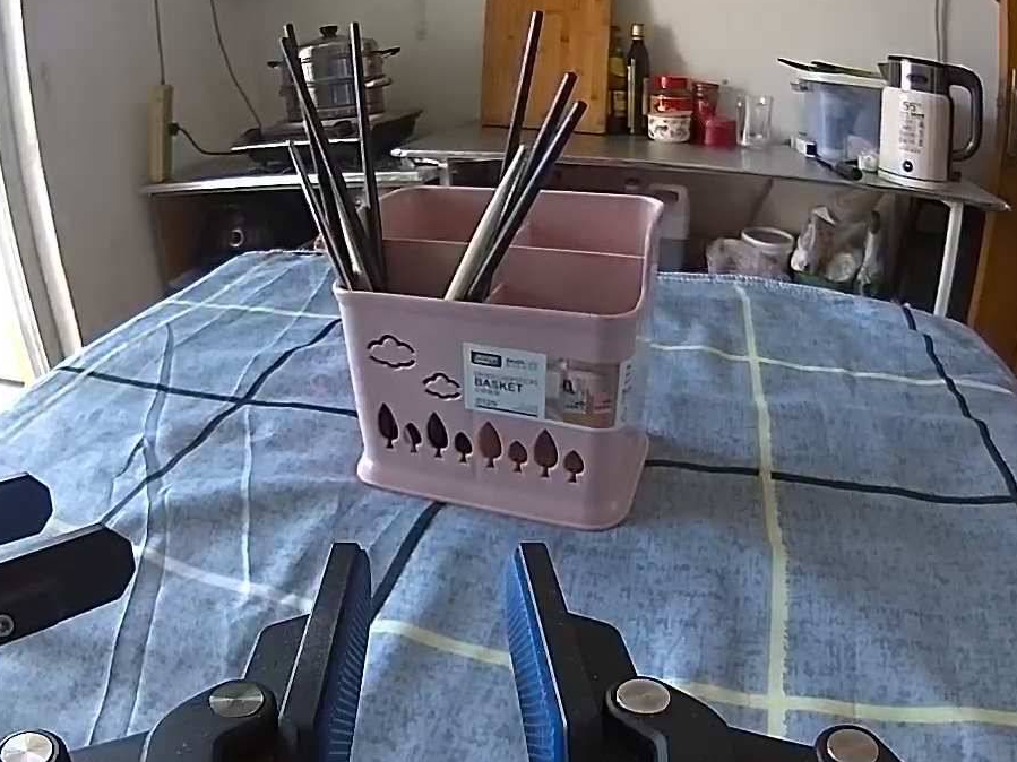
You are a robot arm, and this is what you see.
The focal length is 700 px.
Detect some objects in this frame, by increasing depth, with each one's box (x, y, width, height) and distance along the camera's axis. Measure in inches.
- pink plastic basket: [336, 188, 327, 341], 12.4 in
- white electric kettle: [879, 57, 105, 131], 37.9 in
- clear plastic container: [794, 77, 87, 86], 46.5 in
- clear drinking glass: [742, 95, 32, 52], 51.8 in
- dark glass bottle: [626, 24, 26, 111], 57.3 in
- dark glass bottle: [606, 26, 25, 109], 59.3 in

